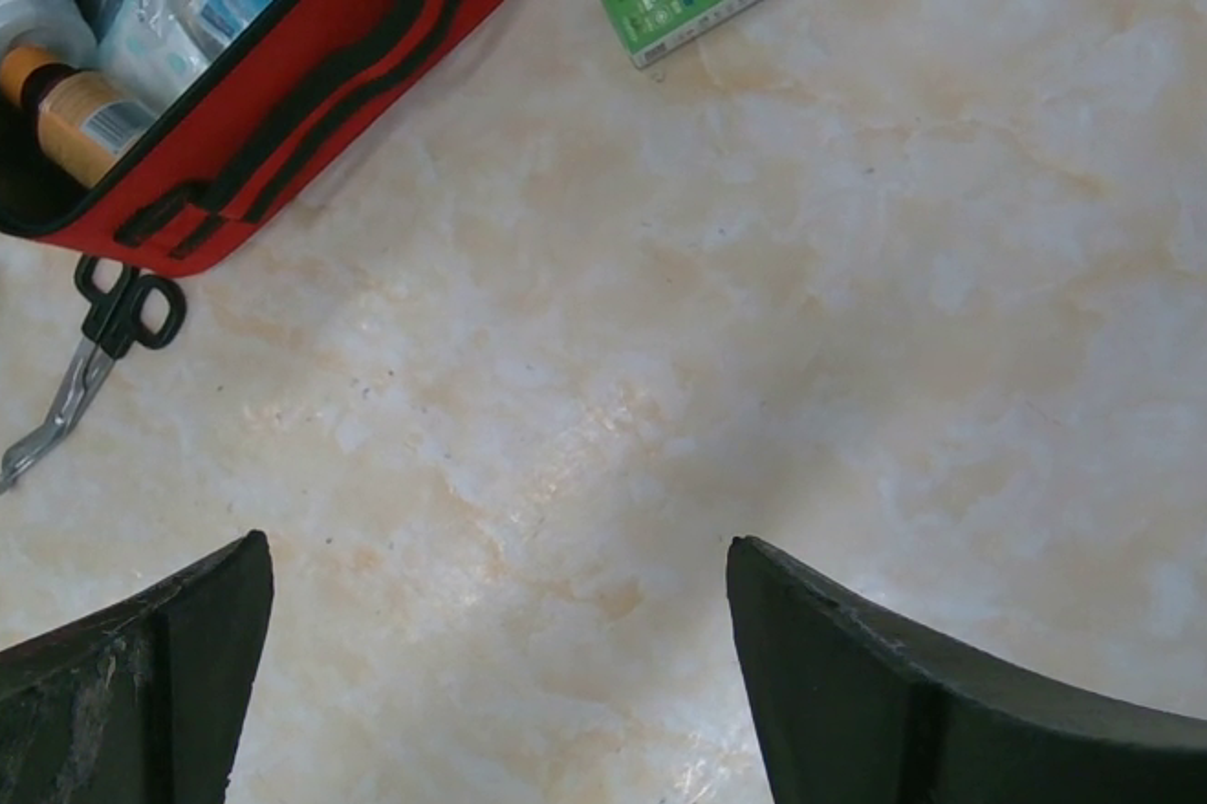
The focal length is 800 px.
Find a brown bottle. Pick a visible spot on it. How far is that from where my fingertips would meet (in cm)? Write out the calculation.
Where the fingertips would meet: pixel (497, 554), depth: about 14.9 cm
Brown bottle: pixel (88, 119), depth: about 31.4 cm
Forward = object depth - fingertip depth = 31.4 - 14.9 = 16.5 cm
Right of the fingertips: about -16.9 cm
Down from the fingertips: about -15.1 cm
Distance = sqrt(forward^2 + right^2 + down^2) = sqrt(16.5^2 + (-16.9)^2 + (-15.1)^2) = 28.0 cm
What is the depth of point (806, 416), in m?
0.296
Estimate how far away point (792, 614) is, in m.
0.115
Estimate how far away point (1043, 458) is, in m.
0.274
